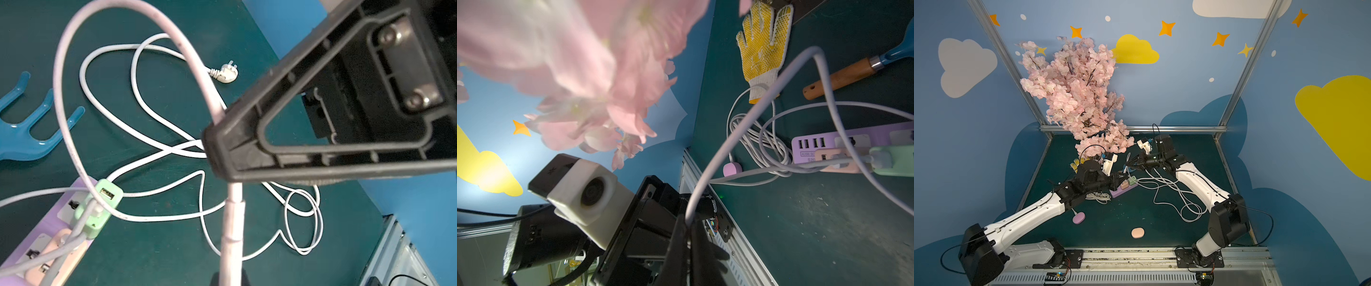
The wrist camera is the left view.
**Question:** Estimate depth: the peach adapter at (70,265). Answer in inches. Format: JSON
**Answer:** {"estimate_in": 8.6}

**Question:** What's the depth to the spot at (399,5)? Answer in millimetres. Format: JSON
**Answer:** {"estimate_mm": 81}

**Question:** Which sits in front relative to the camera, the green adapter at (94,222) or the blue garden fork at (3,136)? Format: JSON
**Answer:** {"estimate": "green adapter"}

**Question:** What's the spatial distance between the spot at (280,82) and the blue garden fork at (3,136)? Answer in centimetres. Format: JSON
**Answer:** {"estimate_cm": 30.2}

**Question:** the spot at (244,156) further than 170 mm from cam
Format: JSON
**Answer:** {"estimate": false}

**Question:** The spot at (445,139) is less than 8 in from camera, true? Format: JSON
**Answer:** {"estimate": true}

